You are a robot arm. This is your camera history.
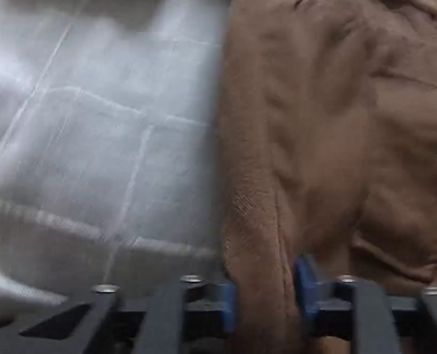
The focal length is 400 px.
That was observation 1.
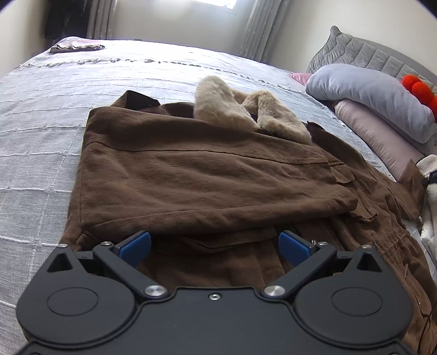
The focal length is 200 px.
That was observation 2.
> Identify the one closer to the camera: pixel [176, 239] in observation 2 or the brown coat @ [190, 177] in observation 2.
pixel [176, 239] in observation 2
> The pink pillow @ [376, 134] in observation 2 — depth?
It's roughly 0.667 m from the lens.
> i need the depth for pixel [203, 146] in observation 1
The depth is 0.201 m.
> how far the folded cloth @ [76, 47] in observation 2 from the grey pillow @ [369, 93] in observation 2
roughly 1.446 m
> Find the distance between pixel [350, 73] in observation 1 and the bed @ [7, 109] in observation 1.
Roughly 0.207 m in a straight line.
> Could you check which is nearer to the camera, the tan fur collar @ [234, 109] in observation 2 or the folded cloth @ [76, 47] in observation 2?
Going with the tan fur collar.
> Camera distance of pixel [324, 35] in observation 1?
0.253 m.
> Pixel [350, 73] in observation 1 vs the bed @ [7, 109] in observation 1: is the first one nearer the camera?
No
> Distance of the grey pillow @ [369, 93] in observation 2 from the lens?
The camera is 0.648 m from the grey pillow @ [369, 93] in observation 2.
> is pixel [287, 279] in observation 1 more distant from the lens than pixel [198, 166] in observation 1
No
